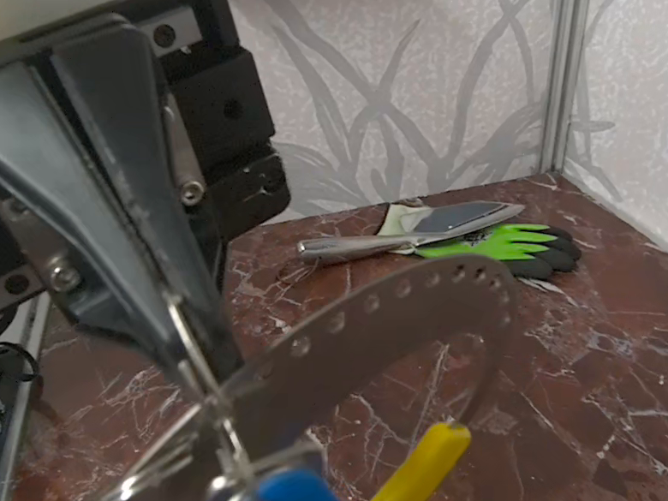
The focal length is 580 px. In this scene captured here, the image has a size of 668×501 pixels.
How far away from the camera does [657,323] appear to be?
58.0 cm

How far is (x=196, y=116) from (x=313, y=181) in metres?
0.68

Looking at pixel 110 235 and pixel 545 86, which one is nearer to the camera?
pixel 110 235

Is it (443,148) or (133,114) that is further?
(443,148)

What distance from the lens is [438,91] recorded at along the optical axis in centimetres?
82.6

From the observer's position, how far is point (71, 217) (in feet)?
0.36

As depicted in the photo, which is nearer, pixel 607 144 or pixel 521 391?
pixel 521 391

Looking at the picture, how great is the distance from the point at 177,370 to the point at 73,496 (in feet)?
1.42

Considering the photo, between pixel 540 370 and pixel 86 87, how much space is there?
0.50 meters

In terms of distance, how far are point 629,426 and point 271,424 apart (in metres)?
0.47

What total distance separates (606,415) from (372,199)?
1.569 ft

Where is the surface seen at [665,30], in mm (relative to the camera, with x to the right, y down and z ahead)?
(408, -254, 669)

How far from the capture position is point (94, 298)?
0.15 m

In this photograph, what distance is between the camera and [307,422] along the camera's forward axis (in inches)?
4.16

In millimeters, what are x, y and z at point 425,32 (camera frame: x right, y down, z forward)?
(128, -283, 780)

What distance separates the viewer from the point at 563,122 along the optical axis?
0.87 metres

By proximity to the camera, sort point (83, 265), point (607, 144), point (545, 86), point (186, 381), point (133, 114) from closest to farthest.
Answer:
point (186, 381) → point (133, 114) → point (83, 265) → point (607, 144) → point (545, 86)

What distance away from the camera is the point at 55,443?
507 millimetres

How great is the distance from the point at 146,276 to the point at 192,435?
0.086 ft

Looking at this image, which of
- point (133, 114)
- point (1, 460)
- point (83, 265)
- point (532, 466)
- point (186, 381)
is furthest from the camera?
point (1, 460)

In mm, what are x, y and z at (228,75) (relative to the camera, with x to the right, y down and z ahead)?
(-30, -47, 167)

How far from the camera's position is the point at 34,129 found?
120 mm

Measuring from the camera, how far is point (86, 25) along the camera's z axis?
137 mm
